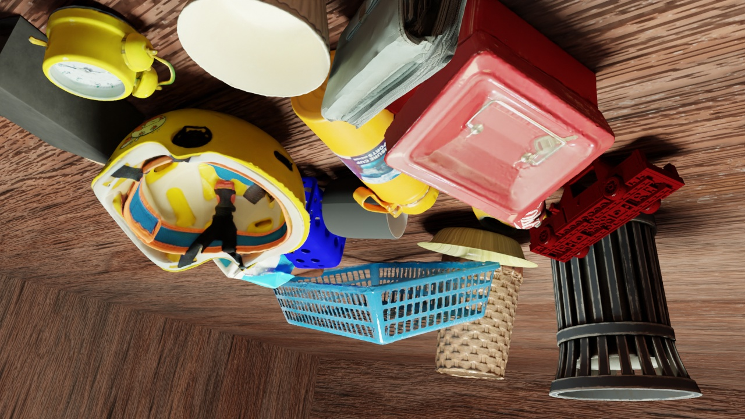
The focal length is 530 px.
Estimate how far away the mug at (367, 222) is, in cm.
72.9
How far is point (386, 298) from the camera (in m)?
0.86
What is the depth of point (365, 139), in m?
0.53
